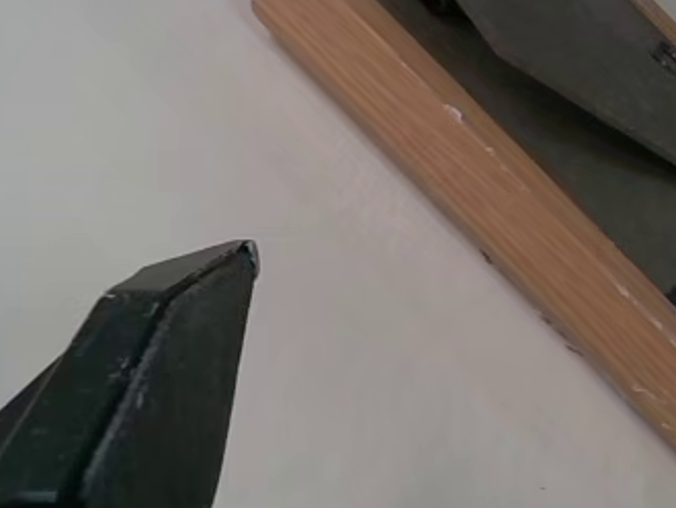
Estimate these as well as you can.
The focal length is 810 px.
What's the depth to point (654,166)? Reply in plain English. I'd estimate 20.5 centimeters.
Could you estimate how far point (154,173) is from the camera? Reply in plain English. Somewhere near 15.9 centimeters.
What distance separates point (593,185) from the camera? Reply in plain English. Depth: 18.9 centimeters.
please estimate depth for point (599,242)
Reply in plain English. The camera is 17.9 centimeters from point (599,242).
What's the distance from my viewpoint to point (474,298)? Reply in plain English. Point (474,298) sits about 17.9 centimeters away.
